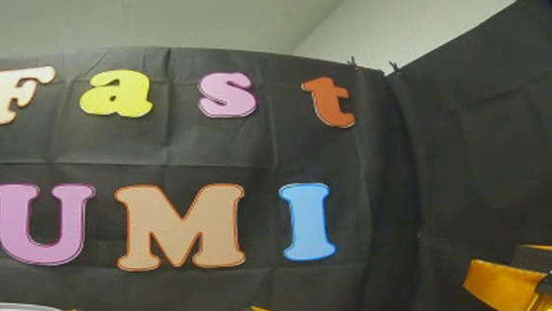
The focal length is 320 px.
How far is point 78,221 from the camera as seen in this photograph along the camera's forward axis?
48.3 cm

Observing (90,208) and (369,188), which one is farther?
(369,188)

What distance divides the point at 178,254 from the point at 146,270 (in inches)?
2.83

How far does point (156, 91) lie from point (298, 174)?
0.38 m

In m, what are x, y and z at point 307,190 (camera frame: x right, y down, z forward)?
(0.072, 0.085, 0.678)

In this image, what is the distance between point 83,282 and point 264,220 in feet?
1.29

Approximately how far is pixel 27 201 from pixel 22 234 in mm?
80

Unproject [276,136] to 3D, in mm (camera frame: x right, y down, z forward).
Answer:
(2, -49, 693)

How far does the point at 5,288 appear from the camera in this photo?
0.38 meters

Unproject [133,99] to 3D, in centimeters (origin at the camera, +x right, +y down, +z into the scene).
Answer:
(-30.1, -14.5, 61.0)

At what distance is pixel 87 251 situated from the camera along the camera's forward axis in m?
0.47

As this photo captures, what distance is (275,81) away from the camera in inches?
29.65

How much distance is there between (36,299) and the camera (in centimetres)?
40.0

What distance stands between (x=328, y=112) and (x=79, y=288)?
723mm

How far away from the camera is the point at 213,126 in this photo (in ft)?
2.12

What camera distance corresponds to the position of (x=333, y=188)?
0.71m

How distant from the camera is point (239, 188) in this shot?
621mm

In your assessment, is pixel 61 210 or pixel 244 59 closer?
pixel 61 210

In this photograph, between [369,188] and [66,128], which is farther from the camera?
[369,188]

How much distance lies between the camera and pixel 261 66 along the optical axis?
29.79 inches

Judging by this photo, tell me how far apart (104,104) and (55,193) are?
246 millimetres
